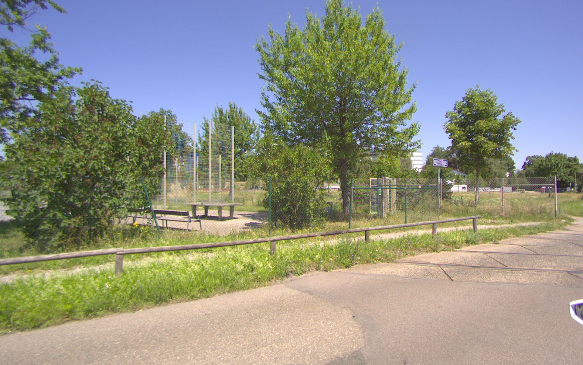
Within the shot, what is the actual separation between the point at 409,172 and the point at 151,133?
53.8ft

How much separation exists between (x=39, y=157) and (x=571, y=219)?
62.5 feet

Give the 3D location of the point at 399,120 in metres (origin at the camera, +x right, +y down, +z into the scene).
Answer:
(4.52, -2.61, 12.75)

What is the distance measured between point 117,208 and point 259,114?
7589mm

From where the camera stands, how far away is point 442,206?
16.9 meters

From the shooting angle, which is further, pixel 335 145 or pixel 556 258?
pixel 335 145

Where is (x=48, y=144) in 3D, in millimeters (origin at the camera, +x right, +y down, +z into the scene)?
(-5714, -897, 6966)

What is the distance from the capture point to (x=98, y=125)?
735 cm

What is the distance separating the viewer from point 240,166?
26.8 meters

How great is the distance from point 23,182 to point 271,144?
6.96m

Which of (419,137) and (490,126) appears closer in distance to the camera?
(419,137)

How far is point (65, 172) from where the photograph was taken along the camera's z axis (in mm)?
6287

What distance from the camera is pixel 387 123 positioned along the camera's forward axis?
1483 centimetres

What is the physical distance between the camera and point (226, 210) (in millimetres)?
17729

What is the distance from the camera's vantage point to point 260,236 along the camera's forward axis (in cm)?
821

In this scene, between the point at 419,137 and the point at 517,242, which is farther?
the point at 419,137

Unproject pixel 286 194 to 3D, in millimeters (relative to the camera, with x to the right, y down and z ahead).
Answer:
(-265, 332, 10570)

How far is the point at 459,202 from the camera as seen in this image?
17.1 meters

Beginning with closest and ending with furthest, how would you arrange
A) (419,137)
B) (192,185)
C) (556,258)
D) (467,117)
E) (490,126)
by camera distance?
(556,258)
(419,137)
(490,126)
(467,117)
(192,185)

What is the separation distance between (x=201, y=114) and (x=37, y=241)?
22567 millimetres

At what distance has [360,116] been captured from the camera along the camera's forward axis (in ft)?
42.5

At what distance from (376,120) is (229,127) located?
55.6 feet

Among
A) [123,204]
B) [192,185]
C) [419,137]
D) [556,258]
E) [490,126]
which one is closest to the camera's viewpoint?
[556,258]
